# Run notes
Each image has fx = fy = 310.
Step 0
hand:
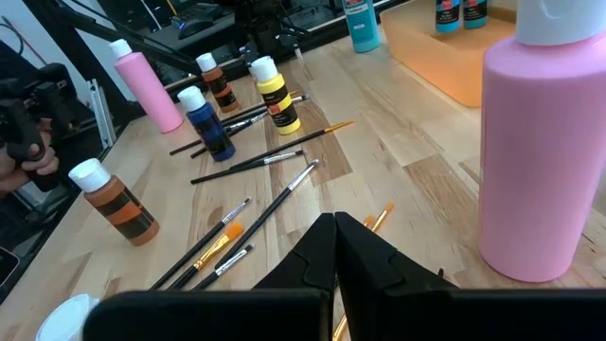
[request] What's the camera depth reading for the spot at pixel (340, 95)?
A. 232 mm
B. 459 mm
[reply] B. 459 mm
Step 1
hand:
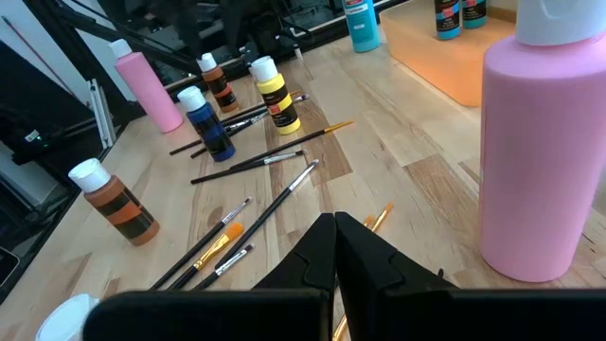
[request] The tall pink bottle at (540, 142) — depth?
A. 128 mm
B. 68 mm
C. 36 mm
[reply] A. 128 mm
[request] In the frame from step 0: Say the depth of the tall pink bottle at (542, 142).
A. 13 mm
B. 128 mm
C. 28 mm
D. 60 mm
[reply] B. 128 mm
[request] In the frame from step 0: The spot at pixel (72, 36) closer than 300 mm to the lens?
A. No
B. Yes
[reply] A. No
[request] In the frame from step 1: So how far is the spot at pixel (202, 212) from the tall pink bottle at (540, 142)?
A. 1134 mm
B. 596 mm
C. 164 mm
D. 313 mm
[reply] D. 313 mm
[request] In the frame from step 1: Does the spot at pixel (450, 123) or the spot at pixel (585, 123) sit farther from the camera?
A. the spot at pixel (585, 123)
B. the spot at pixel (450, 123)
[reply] B. the spot at pixel (450, 123)
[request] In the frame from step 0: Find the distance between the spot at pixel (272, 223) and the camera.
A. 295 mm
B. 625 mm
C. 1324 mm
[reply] A. 295 mm
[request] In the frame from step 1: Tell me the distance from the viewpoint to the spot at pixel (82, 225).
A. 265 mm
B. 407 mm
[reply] B. 407 mm
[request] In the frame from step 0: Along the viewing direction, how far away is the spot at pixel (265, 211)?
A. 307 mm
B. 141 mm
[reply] A. 307 mm
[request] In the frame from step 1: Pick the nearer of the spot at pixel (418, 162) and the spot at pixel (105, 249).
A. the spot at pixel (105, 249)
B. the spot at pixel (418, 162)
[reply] B. the spot at pixel (418, 162)
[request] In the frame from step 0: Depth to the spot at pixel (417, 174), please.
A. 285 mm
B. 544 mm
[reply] A. 285 mm
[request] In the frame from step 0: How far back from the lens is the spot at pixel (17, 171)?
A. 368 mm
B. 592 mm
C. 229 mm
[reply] A. 368 mm
